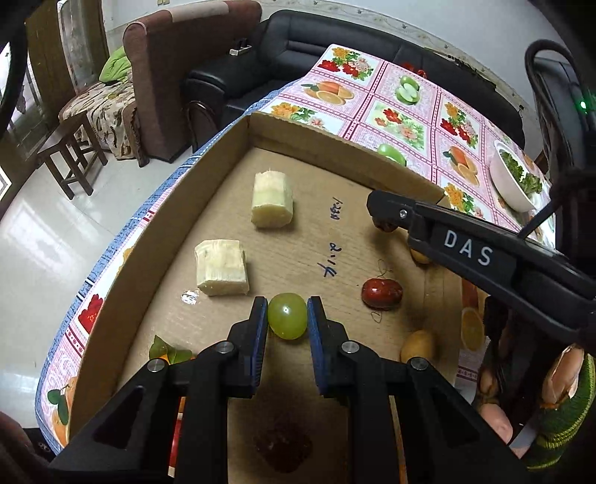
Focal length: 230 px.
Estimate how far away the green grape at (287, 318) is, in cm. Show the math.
Actual span ≈ 2.7 cm
Edge pixels: (287, 292), (287, 340)
Apparent span = 340 - 292 = 48 px
Depth = focal length × actual span / apparent span = 230 × 2.7 / 48 = 12.9 cm
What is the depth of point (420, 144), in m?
0.272
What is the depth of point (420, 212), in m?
0.074
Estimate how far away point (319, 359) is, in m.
0.078
